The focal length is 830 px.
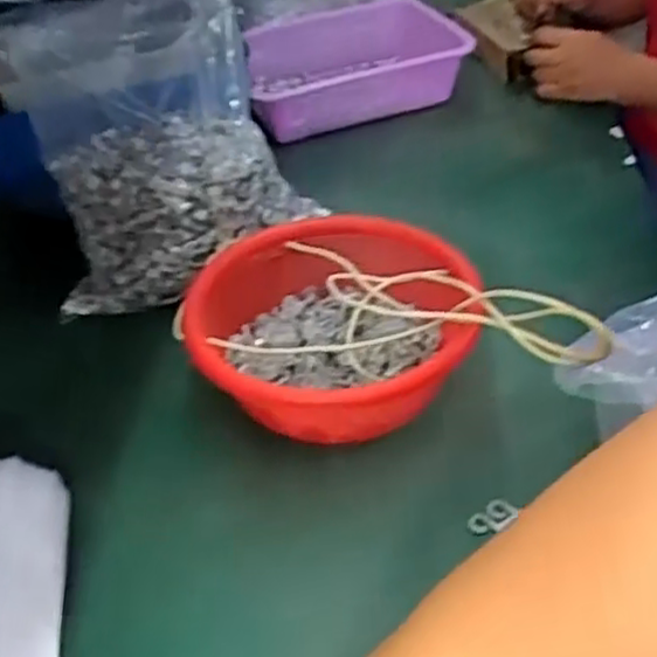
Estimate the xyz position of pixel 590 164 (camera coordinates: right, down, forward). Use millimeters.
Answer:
(271, -170, 858)

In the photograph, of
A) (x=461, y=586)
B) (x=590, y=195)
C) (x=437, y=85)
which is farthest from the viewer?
(x=437, y=85)

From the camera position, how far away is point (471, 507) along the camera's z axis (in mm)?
581

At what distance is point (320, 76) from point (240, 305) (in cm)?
39.4

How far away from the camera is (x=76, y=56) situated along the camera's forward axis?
2.273ft

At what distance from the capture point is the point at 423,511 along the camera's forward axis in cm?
58.5

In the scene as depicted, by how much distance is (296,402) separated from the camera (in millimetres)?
562

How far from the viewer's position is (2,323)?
0.831 metres

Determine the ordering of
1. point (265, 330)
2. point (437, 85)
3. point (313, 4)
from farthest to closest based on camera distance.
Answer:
1. point (313, 4)
2. point (437, 85)
3. point (265, 330)

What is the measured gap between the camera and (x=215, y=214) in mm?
720

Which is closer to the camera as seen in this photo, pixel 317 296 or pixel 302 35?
pixel 317 296

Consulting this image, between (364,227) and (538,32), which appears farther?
(538,32)

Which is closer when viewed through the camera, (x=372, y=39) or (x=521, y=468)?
(x=521, y=468)

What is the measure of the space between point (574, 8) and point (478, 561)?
845 millimetres

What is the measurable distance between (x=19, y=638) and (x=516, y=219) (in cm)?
56.2

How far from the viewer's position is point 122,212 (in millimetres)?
722

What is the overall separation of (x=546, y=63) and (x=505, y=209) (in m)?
0.189

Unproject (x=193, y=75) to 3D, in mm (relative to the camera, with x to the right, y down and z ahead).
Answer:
(-126, -236, 767)

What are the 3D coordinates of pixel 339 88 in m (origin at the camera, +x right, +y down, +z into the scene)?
(0.012, -0.261, 0.895)

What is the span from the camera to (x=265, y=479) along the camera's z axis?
0.628 metres

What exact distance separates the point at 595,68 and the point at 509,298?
18.18 inches

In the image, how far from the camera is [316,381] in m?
0.640

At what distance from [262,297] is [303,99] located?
1.036 ft
